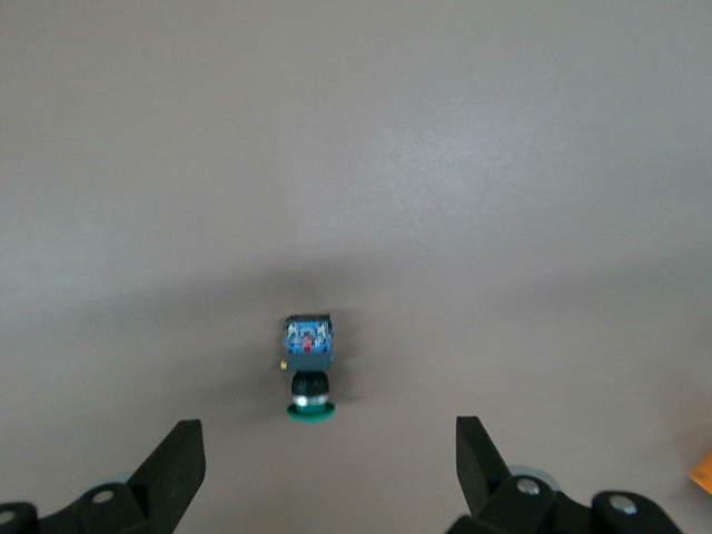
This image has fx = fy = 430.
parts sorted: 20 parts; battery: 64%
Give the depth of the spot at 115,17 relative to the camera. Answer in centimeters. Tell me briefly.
I'd estimate 31.3 cm.
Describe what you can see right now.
Between two black gripper fingers, I see a small device with a blue top, a black and silver section and a green round end on a plain grey surface, with a bit of something orange at the right edge.
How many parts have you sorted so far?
20 parts
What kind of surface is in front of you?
It is a plain, smooth, light grey surface with a slight sheen.
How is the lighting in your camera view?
Dim and soft, with faint shadows
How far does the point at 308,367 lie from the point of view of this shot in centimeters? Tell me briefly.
Depth: 30.7 cm.
